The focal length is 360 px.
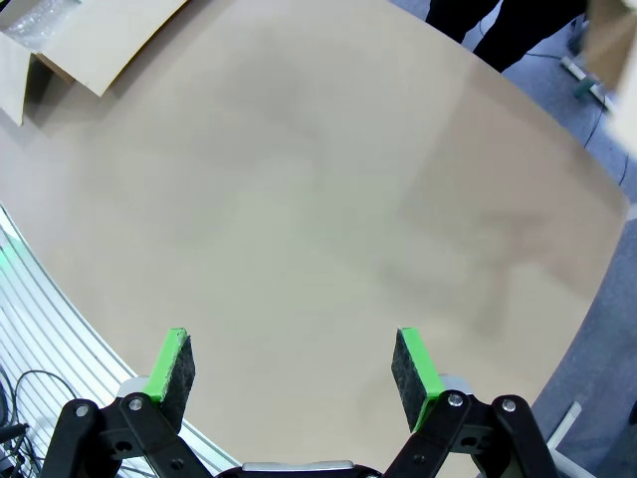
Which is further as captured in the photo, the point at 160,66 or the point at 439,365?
the point at 160,66

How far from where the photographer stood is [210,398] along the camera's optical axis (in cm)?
37.2

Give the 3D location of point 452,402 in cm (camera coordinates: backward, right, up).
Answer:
(-9.3, 3.9, -4.6)

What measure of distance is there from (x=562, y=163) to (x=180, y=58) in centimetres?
53.7

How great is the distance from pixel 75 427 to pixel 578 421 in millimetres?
1782

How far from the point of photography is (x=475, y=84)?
412 millimetres

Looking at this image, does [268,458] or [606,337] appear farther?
[606,337]

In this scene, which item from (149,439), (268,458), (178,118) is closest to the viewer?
(149,439)

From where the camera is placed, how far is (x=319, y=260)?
38.7 cm

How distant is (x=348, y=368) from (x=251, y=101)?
33.1 cm

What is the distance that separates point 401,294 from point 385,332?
1.75 inches

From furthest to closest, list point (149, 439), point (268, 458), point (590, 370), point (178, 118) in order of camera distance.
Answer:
point (590, 370) > point (178, 118) > point (268, 458) > point (149, 439)

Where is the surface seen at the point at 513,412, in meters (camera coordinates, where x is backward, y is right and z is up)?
(-0.087, 0.057, -0.049)

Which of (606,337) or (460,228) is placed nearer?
(460,228)

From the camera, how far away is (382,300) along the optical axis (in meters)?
0.38

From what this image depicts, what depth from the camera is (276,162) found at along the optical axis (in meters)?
0.40

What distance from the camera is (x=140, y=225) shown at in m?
0.40

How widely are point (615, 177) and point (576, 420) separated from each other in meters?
1.15

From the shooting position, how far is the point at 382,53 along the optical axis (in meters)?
0.42

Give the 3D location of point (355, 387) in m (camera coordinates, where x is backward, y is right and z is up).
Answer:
(-0.370, 0.040, -0.155)

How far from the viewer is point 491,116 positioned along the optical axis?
40.6cm

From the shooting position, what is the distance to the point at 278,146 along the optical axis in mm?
402

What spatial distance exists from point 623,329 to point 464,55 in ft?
5.17
